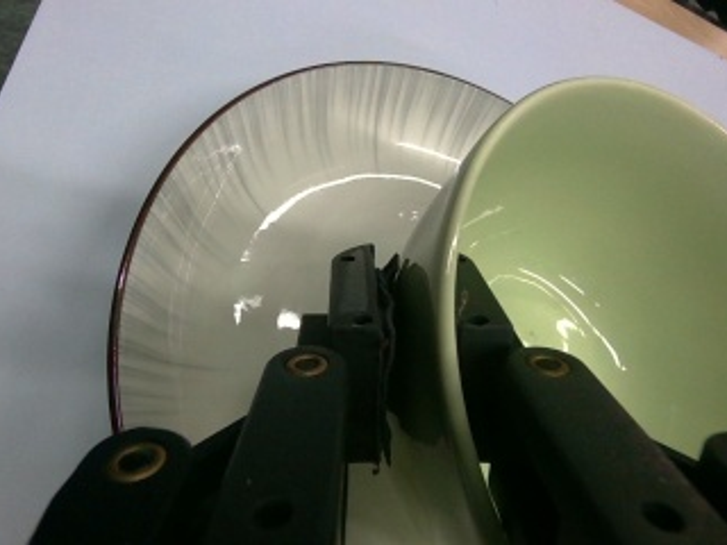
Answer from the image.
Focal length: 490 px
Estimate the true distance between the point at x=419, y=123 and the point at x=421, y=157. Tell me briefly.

Estimated: 1.2 cm.

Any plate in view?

Yes.

